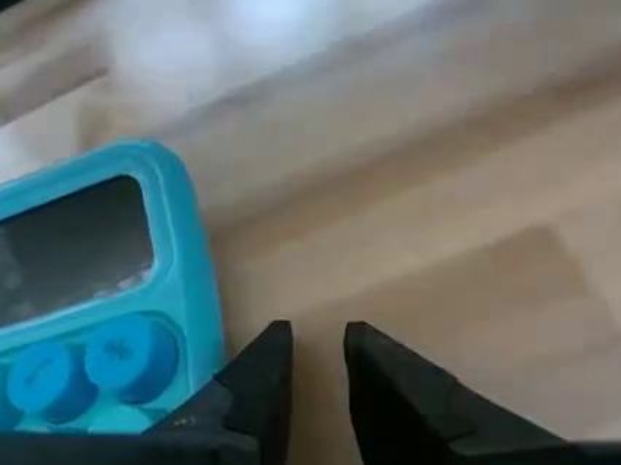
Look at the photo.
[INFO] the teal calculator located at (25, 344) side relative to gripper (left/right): Left
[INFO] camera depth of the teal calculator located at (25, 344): 0.11 meters
